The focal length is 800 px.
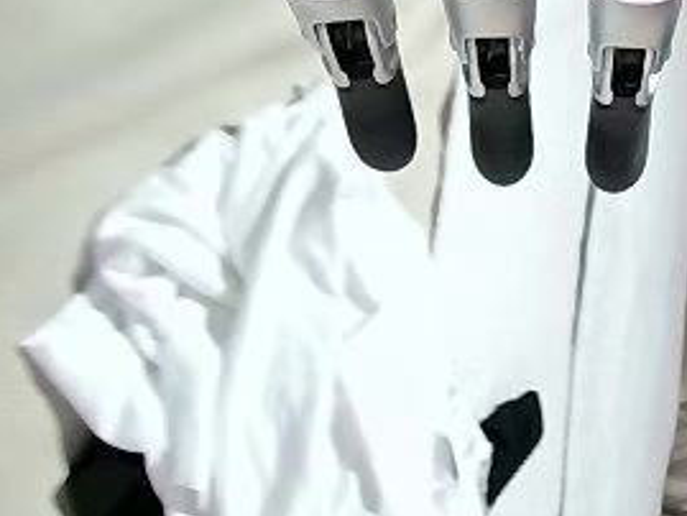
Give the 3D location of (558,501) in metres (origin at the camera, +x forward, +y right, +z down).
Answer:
(0.894, 0.247, 0.288)

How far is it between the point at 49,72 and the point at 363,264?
0.15m

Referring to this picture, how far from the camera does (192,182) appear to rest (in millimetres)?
420

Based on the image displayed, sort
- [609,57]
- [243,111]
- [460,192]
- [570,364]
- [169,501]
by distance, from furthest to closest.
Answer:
[570,364] > [460,192] > [243,111] > [169,501] > [609,57]

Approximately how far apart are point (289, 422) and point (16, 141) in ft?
0.54

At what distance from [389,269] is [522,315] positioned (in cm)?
37.0

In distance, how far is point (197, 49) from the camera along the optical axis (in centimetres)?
43.2

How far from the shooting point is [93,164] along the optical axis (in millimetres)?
394

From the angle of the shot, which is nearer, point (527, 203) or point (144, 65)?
point (144, 65)

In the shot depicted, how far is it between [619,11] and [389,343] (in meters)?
0.30

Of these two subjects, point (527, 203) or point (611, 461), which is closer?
point (527, 203)

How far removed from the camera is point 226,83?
446 millimetres

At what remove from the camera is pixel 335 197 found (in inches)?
16.42

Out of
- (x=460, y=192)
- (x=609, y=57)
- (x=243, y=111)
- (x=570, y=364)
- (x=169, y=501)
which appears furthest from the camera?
(x=570, y=364)

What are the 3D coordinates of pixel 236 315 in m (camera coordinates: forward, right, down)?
(0.396, -0.048, 0.027)

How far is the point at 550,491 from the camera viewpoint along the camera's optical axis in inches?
34.17

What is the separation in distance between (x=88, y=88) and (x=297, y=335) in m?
0.14

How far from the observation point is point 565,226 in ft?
2.76

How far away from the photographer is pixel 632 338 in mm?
1002

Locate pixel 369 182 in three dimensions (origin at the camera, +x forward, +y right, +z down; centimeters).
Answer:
(46.2, 1.5, -4.2)

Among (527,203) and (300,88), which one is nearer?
(300,88)

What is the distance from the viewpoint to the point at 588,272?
0.90 m

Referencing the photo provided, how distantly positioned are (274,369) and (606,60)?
28.1cm
